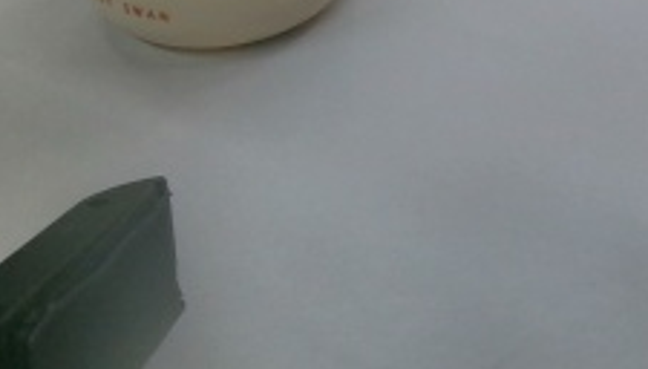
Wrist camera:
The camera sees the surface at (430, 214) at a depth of 17.1 cm.
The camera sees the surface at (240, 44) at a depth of 23.4 cm.
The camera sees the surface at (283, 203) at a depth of 18.0 cm.
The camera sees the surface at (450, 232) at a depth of 16.6 cm.
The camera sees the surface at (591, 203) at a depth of 16.8 cm.
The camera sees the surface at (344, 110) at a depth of 20.4 cm.
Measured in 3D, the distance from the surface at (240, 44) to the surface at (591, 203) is 13.6 cm.
